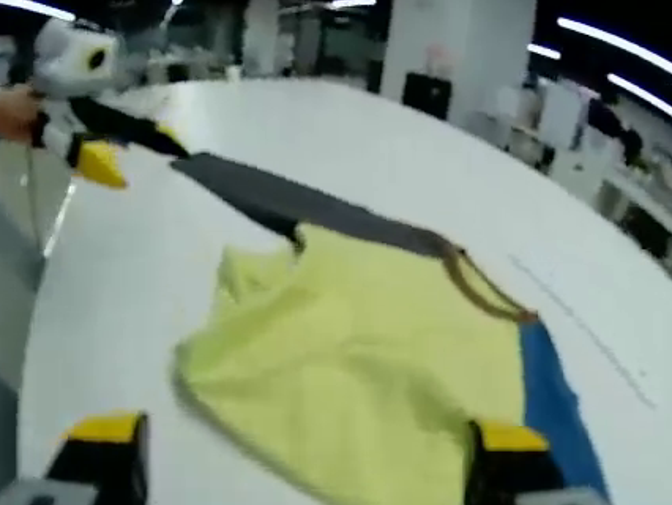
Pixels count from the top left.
<question>Tell me the distance between the camera and the point at x=207, y=365. I need it in cm. Roughly is fine.</question>
<answer>About 19 cm.</answer>
<question>Calculate the distance from the point at x=54, y=128 to the point at x=207, y=365. I need it in cm. Roughly is fine.</question>
<answer>About 24 cm.</answer>
<question>Which has more distance from the camera: the point at x=224, y=420 or the point at x=483, y=103?</question>
<answer>The point at x=483, y=103.</answer>
<question>Where along the depth axis is the point at x=420, y=458, counting from the camera? I need it in cm. Roughly is fine.</question>
<answer>About 18 cm.</answer>
<question>How far into the scene is the point at x=54, y=128, counting from the camera? I need it in cm. Roughly is fine.</question>
<answer>About 19 cm.</answer>
<question>Give me the range from the camera to the point at x=336, y=198. I need it in cm. Roughly is fine.</question>
<answer>About 48 cm.</answer>
<question>From this vantage point, how far off is the point at x=428, y=477? I need it in cm. Roughly is fine.</question>
<answer>About 17 cm.</answer>
